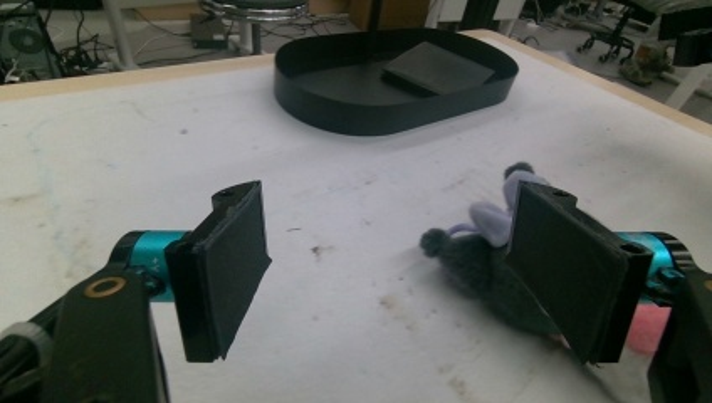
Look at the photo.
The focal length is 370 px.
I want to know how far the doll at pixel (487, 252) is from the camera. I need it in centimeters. 20.0 cm from the camera.
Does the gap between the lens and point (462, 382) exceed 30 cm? No
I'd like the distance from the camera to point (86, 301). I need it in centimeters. The camera is 5.9 cm from point (86, 301).
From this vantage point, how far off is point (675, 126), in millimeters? Estimated at 431 mm.
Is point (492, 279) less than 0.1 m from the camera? No
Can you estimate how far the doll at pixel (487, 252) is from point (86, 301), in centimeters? About 18.3 cm, straight-line.
